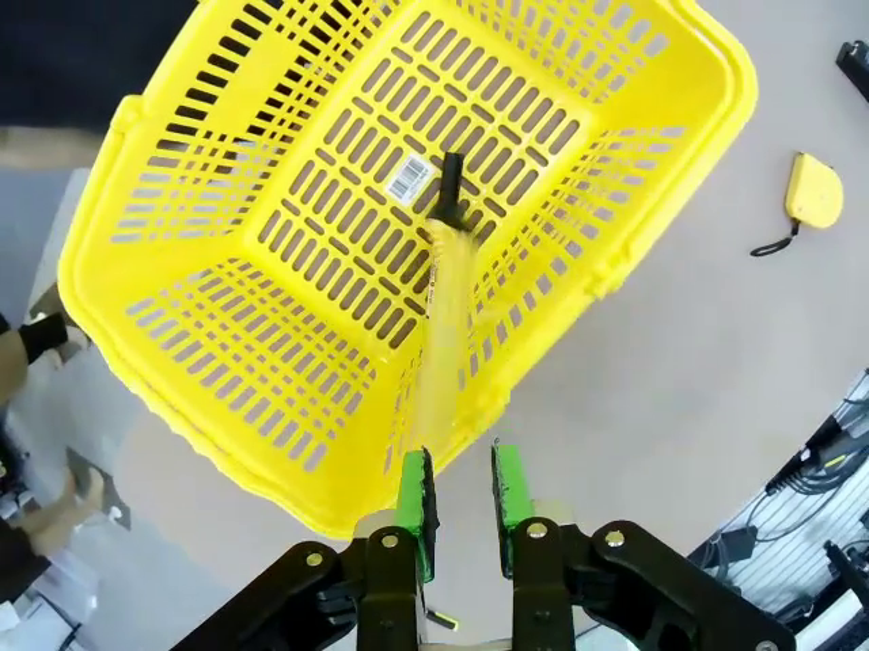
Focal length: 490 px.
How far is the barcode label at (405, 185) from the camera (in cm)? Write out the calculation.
True span: about 4.0 cm
Endpoints: (395, 199), (425, 160)
Span in the image = sqrt((425 - 395)^2 + (199 - 160)^2) = 49 px
Depth = focal length * true span / span in the image = 490 * 4.0 / 49 = 40.0 cm
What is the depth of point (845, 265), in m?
0.356
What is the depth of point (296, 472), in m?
0.286
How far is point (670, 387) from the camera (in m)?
0.415
